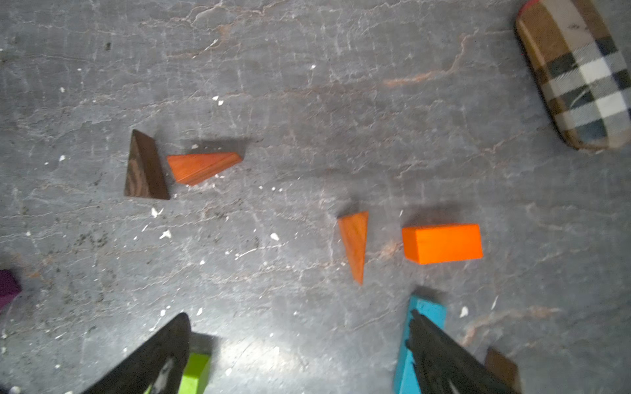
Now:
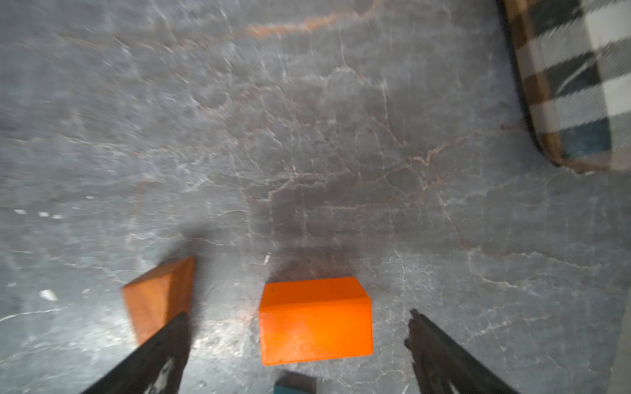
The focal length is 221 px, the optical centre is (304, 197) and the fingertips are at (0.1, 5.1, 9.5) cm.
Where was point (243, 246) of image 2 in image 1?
[386, 205]
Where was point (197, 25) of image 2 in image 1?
[356, 81]
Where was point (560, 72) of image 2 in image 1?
[570, 95]
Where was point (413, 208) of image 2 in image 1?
[488, 179]
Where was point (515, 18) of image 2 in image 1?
[538, 68]
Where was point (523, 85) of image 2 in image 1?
[548, 104]
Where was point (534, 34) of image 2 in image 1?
[551, 77]
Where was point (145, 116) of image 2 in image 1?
[329, 131]
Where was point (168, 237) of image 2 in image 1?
[343, 201]
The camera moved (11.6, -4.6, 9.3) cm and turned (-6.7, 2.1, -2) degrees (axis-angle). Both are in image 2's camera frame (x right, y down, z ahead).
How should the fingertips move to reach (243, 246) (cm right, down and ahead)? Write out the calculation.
Same point in image 1: (386, 205)
Lens distortion: small
Without the rotation = (386, 205) rotated by (6.7, -2.1, 2) degrees = (377, 182)
Disparity in x = 377 - 243 = 134 px
Pixels from centre = 377 - 304 = 73 px
Depth = (focal length * move right - pixels from centre * move ahead) / disparity = (221 * 11.6 - 73 * 9.3) / 134 = (2563.6 - 678.9) / 134 = 1884.7 / 134 = 14.1 cm
Right of the camera ~ -3.9 cm
Down from the camera ~ 2.9 cm
Offset = (right, down, depth) - fingertips = (-3.9, 2.9, 14.1) - (0.1, 5.1, 9.5) = (-4.0, -2.2, 4.6) cm
Would closing now pinch that exact spot? no
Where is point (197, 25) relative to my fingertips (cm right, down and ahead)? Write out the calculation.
Same point in image 1: (356, 81)
Lens distortion: small
Without the rotation = (356, 81) rotated by (6.7, -2.1, 2) degrees = (356, 49)
Disparity in x = 356 - 197 = 159 px
Pixels from centre = 356 - 304 = 52 px
Depth = (focal length * move right - pixels from centre * move ahead) / disparity = (221 * 11.6 - 52 * 9.3) / 159 = (2563.6 - 483.6) / 159 = 2080 / 159 = 13.1 cm
Right of the camera ~ -6.3 cm
Down from the camera ~ -9.5 cm
Offset = (right, down, depth) - fingertips = (-6.3, -9.5, 13.1) - (0.1, 5.1, 9.5) = (-6.4, -14.6, 3.6) cm
Would closing now pinch that exact spot? no
